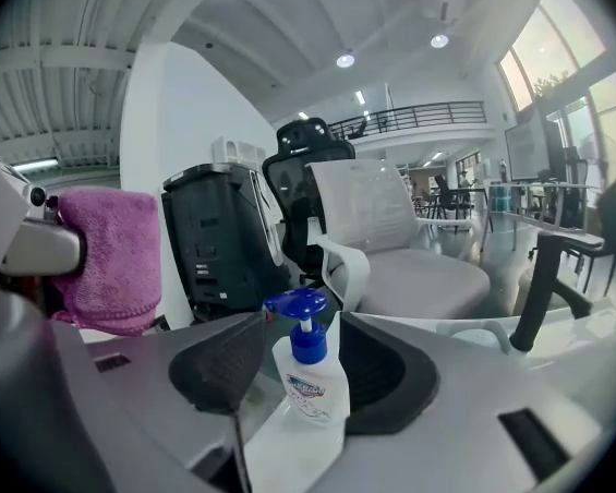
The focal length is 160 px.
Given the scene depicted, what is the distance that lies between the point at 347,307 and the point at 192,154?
7.932ft

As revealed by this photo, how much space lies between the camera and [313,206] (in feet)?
2.87

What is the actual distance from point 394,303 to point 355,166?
60.3 centimetres

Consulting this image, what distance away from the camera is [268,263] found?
3.813ft

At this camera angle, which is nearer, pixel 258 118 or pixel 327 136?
pixel 327 136

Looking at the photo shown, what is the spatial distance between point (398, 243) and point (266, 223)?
33.91 inches

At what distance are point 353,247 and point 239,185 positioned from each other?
0.73 m

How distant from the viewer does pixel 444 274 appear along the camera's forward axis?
0.45 m

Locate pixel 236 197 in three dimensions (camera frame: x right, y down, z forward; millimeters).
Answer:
(-418, -279, 882)

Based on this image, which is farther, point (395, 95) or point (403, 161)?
point (403, 161)

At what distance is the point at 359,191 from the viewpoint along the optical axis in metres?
0.68

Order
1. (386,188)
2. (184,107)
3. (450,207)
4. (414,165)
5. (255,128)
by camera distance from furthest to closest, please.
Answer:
1. (414,165)
2. (255,128)
3. (450,207)
4. (184,107)
5. (386,188)

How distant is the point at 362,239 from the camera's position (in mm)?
680

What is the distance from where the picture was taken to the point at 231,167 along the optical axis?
2.771ft

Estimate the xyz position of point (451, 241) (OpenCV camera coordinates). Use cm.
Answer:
(216.8, -3.6, 206.9)

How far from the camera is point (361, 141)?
4556mm

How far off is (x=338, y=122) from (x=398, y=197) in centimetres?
579.8

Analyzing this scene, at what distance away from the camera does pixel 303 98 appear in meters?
4.50

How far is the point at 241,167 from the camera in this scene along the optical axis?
92.5 cm

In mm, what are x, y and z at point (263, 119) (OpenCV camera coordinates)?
(-922, -2670, 2834)

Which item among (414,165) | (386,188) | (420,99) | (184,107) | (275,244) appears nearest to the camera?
(386,188)

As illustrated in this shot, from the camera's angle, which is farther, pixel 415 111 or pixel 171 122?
pixel 415 111

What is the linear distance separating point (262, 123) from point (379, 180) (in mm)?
3316
